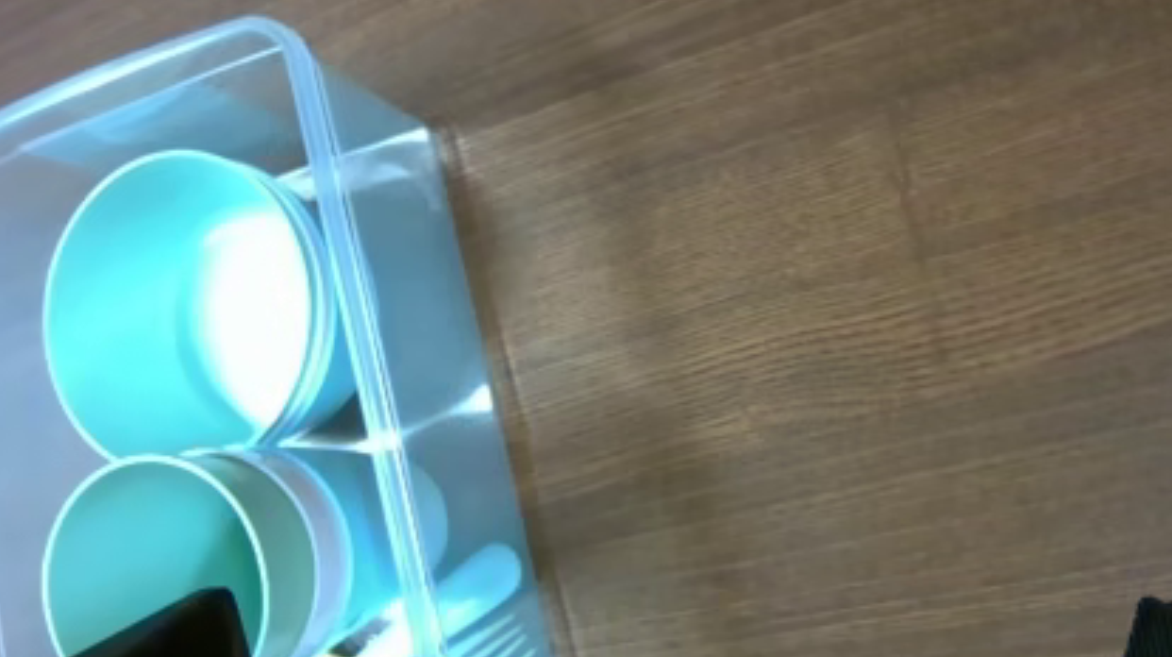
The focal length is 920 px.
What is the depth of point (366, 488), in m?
0.312
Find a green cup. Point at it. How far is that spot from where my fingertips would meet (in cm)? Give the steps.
Where the fingertips would meet: at (709, 636), depth ≈ 9.5 cm
Green cup: at (174, 528), depth ≈ 28.6 cm
Ahead = object depth − fingertip depth = 28.6 − 9.5 = 19.1 cm
Right of the fingertips ≈ -16.8 cm
Down from the fingertips ≈ 3.7 cm
Distance = √(ahead² + right² + down²) = √(19.1² + (-16.8)² + 3.7²) = 25.7 cm
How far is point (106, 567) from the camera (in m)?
0.274
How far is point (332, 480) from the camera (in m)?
0.298
